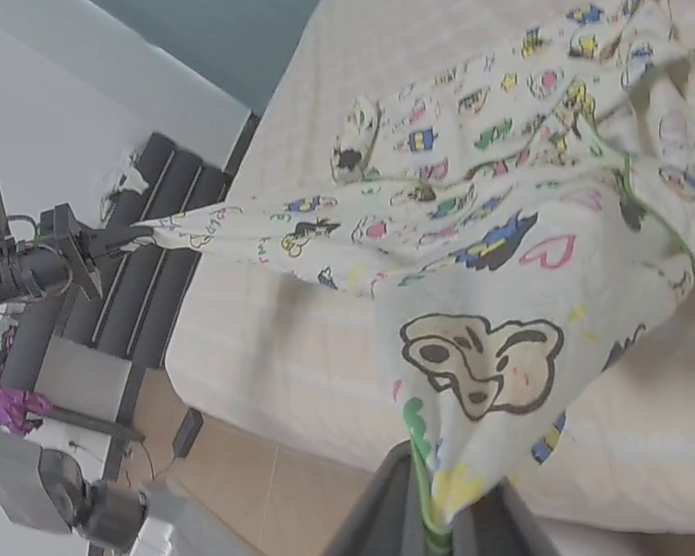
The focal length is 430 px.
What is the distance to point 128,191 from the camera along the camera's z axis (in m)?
2.189

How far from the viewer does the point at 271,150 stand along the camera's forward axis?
95.9cm

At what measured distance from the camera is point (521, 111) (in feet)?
1.330

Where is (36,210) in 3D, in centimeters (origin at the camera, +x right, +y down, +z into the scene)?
(-160.2, -28.8, 195.6)

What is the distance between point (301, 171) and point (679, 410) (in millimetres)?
679

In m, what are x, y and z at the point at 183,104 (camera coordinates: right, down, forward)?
(-1.035, -1.017, 2.431)

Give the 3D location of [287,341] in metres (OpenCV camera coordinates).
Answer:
(-0.081, 0.086, 0.581)

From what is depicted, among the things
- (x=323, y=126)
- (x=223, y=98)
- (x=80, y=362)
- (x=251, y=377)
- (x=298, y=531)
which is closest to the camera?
(x=251, y=377)

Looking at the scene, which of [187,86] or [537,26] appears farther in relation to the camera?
[187,86]

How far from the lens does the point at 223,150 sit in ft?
8.572

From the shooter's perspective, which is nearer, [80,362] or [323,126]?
[323,126]

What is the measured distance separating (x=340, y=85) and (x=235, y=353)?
0.549 meters

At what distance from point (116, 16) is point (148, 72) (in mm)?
391

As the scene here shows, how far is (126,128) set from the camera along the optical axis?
7.385ft

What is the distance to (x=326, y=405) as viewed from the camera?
484mm

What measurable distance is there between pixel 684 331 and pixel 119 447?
2715mm

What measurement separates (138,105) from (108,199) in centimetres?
55.6

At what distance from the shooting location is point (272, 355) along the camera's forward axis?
0.599m

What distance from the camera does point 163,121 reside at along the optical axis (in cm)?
235.6

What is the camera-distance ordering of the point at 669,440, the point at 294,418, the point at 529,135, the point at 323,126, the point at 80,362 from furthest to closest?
1. the point at 80,362
2. the point at 323,126
3. the point at 294,418
4. the point at 529,135
5. the point at 669,440

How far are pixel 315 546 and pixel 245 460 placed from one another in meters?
0.444

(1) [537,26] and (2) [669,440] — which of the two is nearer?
(2) [669,440]

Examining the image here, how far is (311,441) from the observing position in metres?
0.509
